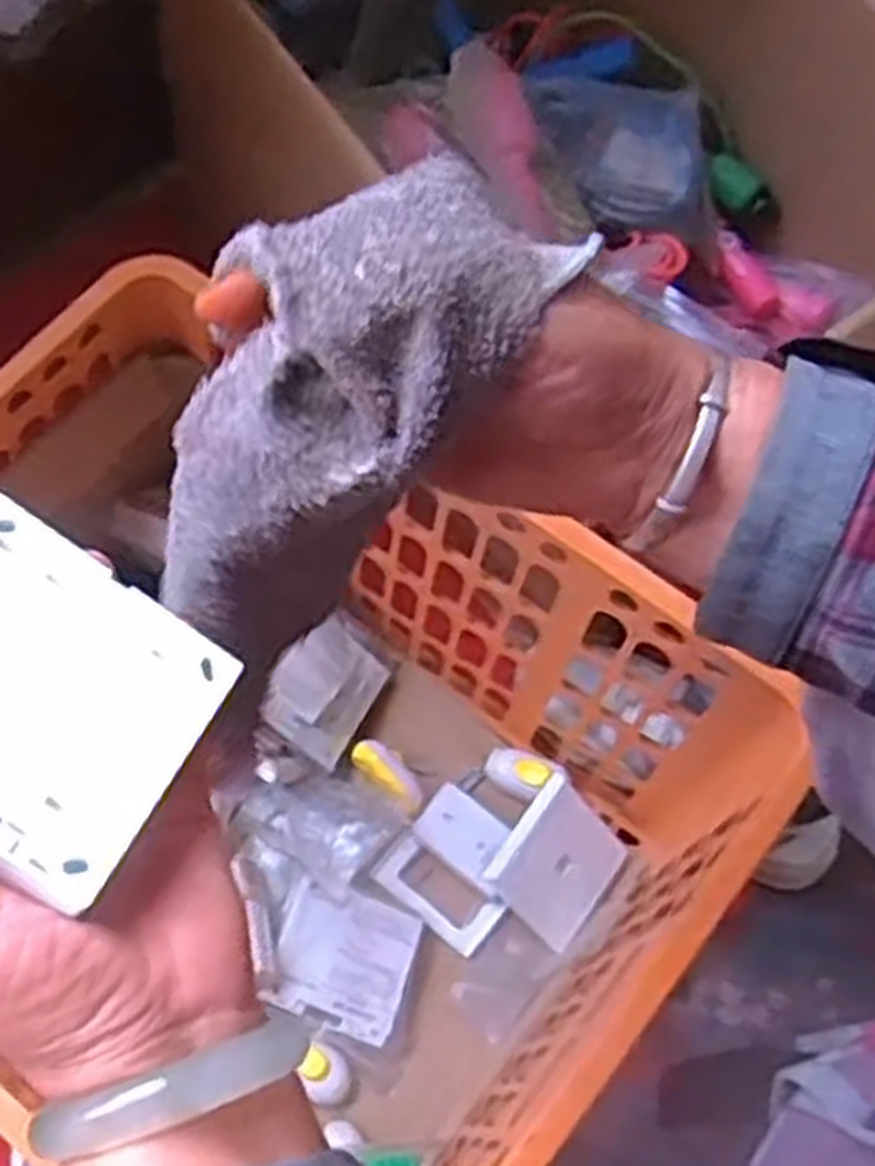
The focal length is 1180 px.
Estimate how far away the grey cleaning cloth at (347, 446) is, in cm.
34.0
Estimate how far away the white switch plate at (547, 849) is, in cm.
77.9
